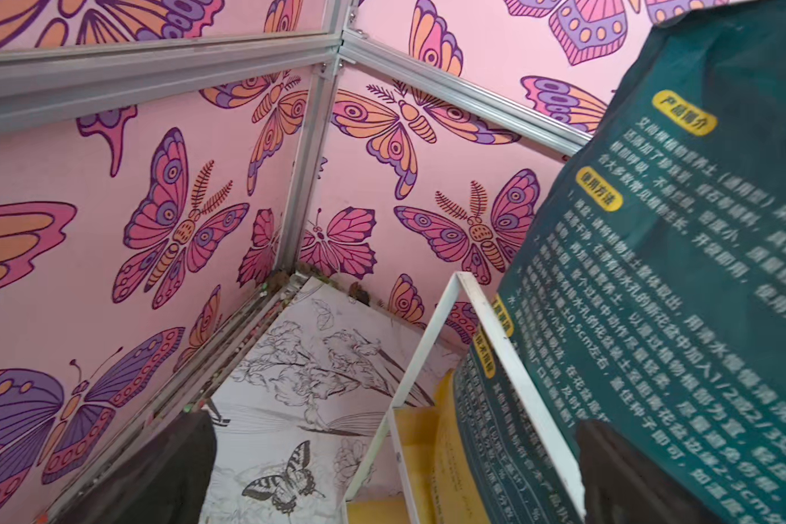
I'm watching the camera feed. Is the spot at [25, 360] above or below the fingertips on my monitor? Above.
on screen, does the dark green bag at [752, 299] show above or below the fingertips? Above.
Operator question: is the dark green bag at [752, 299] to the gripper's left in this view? Nope.
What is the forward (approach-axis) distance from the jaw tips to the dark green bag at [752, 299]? About 4.2 cm.
